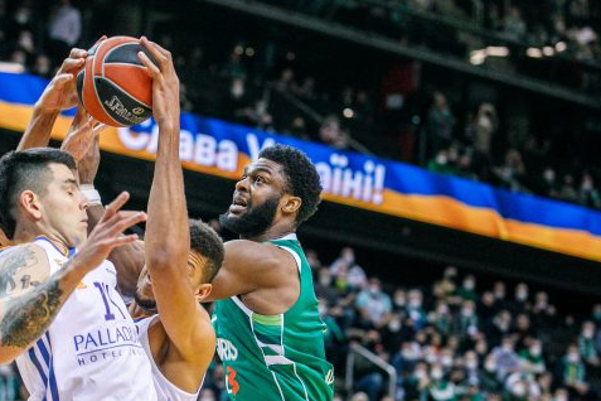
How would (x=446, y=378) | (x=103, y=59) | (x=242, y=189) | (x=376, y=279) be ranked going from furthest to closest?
(x=376, y=279) > (x=446, y=378) > (x=242, y=189) > (x=103, y=59)

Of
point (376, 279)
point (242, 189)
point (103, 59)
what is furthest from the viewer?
point (376, 279)

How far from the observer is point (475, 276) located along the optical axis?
32617mm

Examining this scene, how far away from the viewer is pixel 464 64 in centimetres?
3170

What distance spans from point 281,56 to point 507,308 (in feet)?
25.7

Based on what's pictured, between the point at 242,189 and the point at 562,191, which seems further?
the point at 562,191

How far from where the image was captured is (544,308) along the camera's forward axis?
97.2 ft

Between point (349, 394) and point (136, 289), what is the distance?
1635cm

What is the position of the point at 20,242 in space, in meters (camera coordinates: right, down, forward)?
(-1.09, 0.16, 5.83)

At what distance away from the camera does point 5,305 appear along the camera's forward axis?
5369 mm

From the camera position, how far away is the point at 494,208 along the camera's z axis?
2923 centimetres

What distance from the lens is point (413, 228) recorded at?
29.8 meters

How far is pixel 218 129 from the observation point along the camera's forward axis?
25.8m

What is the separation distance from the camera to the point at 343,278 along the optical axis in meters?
26.0

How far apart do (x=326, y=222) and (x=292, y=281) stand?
22019mm

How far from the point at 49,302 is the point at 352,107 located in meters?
26.3

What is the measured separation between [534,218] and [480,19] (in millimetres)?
5291

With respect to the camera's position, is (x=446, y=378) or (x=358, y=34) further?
(x=358, y=34)

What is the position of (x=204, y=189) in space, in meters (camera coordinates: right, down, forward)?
(-1.69, -0.19, 26.64)

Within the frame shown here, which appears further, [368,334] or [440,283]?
[440,283]

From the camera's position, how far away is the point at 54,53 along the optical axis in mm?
26612

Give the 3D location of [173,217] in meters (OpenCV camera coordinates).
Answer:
(-0.48, 0.06, 5.70)

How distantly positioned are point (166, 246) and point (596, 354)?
24424 millimetres
